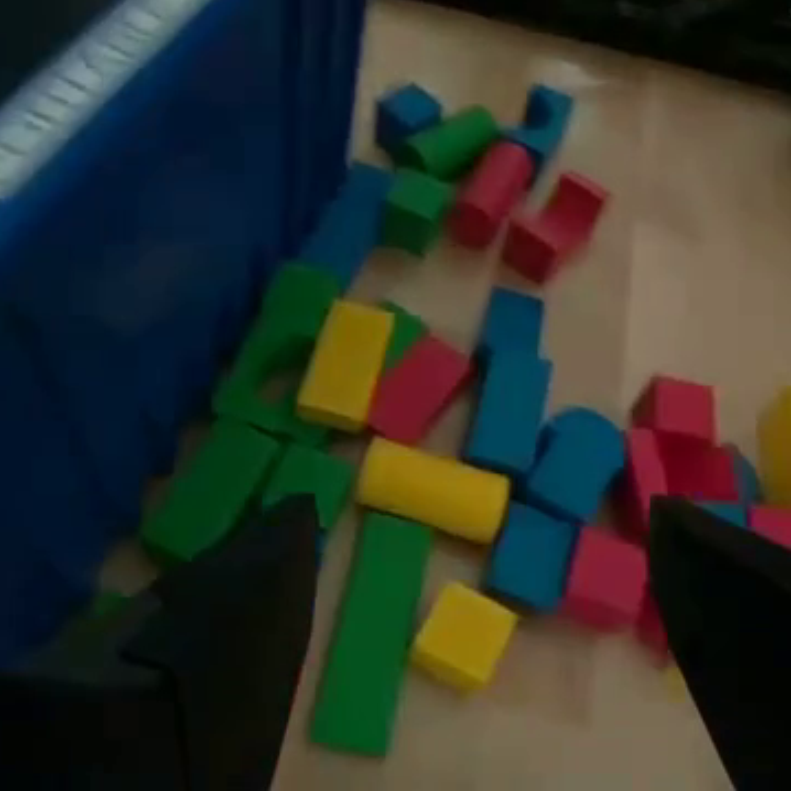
Does the small yellow block at (457, 648) need to move down or up in the image so that it reaches the red block at (496, 183)?
Answer:
Up.
Seen in this image, does the gripper lie right or left of the red block at (496, 183)?
Answer:
Left.
Along the camera's depth axis, is the small yellow block at (457, 648) farther or closer than the red block at (496, 183)?
Answer:
Closer.
